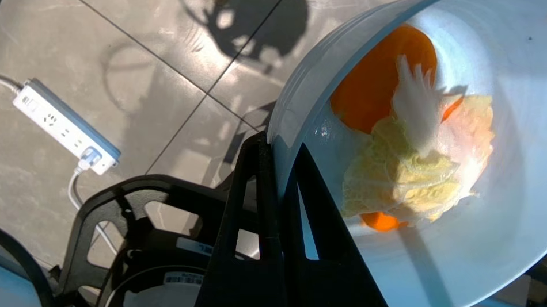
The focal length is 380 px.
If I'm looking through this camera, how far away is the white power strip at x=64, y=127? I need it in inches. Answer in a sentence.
Seen from the camera, the white power strip at x=64, y=127 lies at a depth of 26 inches.
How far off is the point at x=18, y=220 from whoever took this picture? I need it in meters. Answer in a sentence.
In camera coordinates, the point at x=18, y=220 has a depth of 0.79 meters.
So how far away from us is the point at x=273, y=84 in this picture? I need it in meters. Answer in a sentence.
The point at x=273, y=84 has a depth from the camera of 0.69 meters.
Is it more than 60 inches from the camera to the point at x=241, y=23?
no
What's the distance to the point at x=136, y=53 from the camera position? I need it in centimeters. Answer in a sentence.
From the viewpoint of this photo, the point at x=136, y=53 is 64 centimeters away.
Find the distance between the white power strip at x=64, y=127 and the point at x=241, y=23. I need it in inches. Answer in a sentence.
As the crow flies, the white power strip at x=64, y=127 to the point at x=241, y=23 is 15 inches.
